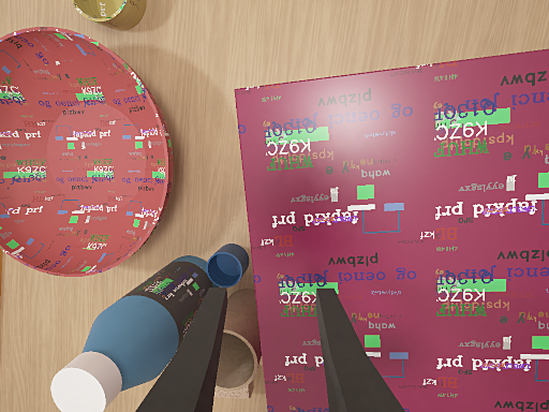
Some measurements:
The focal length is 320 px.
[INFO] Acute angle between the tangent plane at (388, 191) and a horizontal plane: 0°
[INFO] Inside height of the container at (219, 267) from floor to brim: 2.2 cm
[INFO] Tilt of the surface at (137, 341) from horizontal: 64°
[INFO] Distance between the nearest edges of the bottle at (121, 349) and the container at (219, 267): 0.5 cm
